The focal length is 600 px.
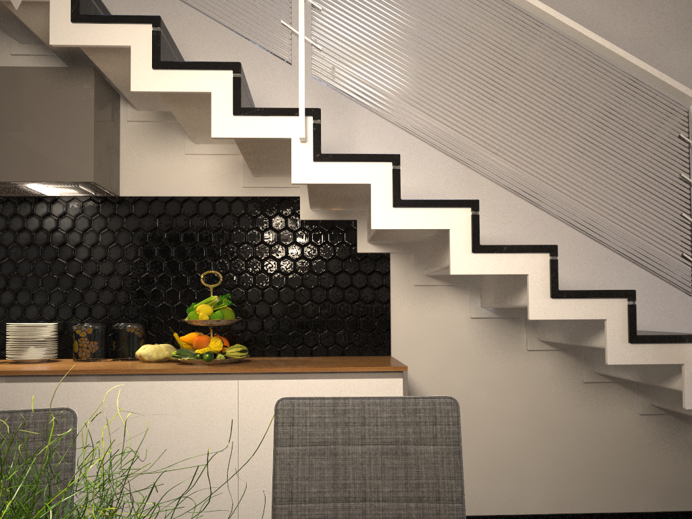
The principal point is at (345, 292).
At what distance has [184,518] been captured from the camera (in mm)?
2430

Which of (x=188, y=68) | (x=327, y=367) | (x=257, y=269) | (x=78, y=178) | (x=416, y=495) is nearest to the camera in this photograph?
(x=416, y=495)

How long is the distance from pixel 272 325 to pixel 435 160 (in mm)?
1212

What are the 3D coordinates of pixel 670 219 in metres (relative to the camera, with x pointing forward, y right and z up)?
(2.21, 1.20, 0.27)

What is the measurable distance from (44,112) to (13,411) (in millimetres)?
1936

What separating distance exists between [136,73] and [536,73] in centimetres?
147

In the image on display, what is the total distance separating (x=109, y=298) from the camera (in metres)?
3.03

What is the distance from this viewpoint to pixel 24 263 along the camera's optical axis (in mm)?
3021

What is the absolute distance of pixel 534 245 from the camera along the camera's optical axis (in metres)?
2.23

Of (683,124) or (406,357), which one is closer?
(683,124)

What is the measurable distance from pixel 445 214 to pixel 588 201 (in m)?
0.52

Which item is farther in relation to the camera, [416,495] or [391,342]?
[391,342]

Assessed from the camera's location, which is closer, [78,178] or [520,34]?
[520,34]

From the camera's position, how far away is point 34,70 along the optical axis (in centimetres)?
272

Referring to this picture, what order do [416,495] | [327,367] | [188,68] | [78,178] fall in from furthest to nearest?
[78,178]
[327,367]
[188,68]
[416,495]

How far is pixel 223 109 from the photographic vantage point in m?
2.21

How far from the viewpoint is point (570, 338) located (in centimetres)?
270

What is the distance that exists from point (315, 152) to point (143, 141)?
1308 mm

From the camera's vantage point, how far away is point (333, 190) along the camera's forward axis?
260cm

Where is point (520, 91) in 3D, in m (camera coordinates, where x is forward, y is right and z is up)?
(2.20, 0.64, 0.74)

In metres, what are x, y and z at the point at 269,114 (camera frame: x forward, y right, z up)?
(2.20, -0.28, 0.66)

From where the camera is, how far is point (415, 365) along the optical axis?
10.2 ft

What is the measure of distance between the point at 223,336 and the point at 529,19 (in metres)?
1.98
